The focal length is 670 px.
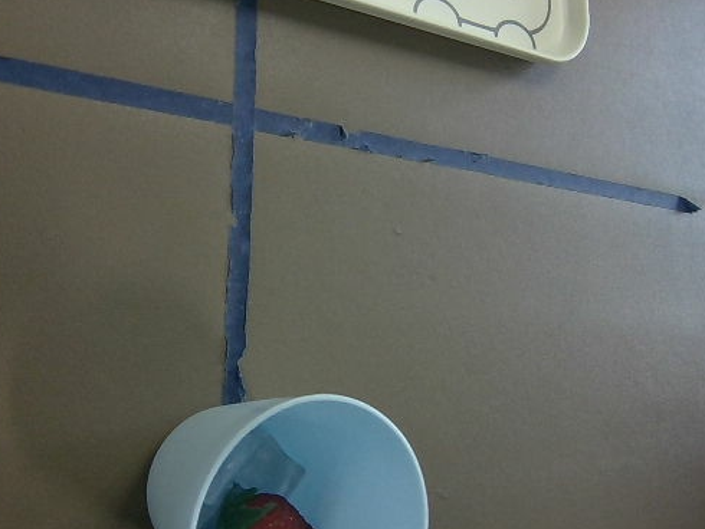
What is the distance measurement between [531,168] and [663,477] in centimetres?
20.3

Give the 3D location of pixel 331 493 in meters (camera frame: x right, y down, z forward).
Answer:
(-0.008, 0.084, 0.245)

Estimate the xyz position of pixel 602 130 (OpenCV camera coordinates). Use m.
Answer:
(0.150, -0.081, 0.404)

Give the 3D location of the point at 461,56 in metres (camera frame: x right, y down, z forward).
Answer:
(0.057, -0.109, 0.350)

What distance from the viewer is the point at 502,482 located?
13.22 inches

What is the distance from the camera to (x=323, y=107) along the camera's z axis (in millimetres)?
302

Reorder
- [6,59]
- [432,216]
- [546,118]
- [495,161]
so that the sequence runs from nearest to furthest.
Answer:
[6,59] → [432,216] → [495,161] → [546,118]

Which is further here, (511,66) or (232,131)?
(511,66)

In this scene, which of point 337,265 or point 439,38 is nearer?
point 337,265

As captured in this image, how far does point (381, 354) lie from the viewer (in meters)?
0.305

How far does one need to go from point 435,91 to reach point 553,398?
0.174 meters

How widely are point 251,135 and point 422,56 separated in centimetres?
10.7

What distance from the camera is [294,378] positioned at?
0.281 meters

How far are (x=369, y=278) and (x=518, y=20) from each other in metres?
0.178

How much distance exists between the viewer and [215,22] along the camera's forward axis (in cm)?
27.8

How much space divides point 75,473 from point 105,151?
0.117 metres

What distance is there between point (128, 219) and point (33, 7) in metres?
0.083

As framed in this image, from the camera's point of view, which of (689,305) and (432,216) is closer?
(432,216)

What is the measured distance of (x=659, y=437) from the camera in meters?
0.403

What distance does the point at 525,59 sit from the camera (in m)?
0.367

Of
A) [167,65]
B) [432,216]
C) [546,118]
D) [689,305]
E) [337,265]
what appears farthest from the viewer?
[689,305]

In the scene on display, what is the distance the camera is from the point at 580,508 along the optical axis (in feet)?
1.189

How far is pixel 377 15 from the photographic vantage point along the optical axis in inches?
12.47
